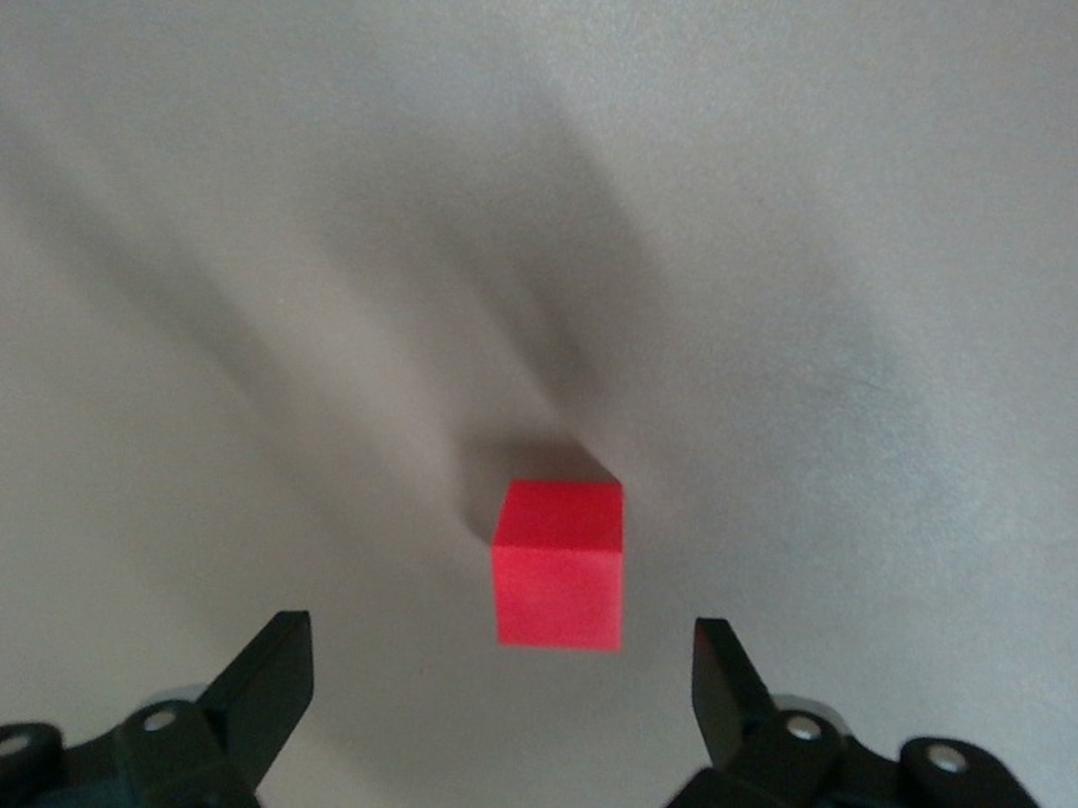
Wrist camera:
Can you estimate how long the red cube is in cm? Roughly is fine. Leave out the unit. 4
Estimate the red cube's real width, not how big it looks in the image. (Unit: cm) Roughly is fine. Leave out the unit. 3
